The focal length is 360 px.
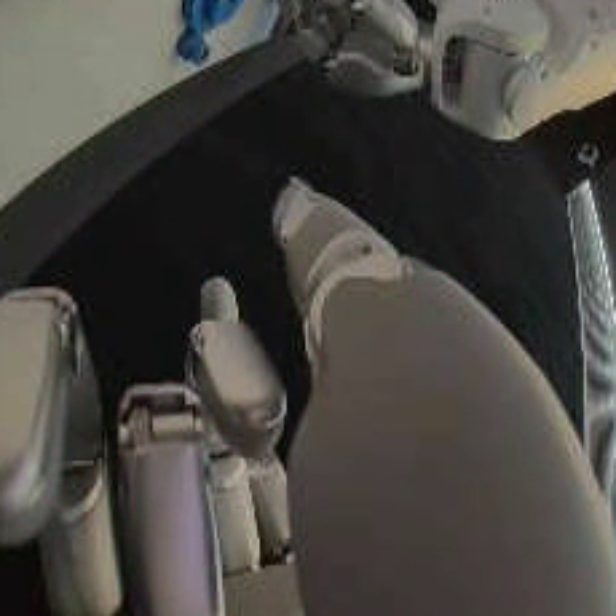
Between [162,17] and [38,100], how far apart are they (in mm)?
96

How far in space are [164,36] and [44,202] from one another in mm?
130

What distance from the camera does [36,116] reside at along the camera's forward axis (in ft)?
0.53

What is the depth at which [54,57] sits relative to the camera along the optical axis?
0.15 meters

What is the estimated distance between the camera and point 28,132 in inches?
6.38

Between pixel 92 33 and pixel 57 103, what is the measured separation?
3.8cm

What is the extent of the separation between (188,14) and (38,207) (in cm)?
15.4

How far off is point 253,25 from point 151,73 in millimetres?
142

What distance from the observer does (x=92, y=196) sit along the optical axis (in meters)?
0.29

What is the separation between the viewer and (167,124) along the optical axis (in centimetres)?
33.4

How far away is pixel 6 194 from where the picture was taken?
17.1cm

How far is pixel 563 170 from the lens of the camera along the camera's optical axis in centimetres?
237.1

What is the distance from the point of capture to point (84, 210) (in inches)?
11.31

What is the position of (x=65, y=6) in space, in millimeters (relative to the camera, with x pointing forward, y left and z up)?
(132, 117, 120)

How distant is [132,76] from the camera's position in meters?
0.22

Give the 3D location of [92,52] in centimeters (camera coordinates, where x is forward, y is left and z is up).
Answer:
(17.2, 12.5, 12.2)

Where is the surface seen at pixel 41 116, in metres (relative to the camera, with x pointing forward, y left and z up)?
(0.166, 0.151, 0.091)
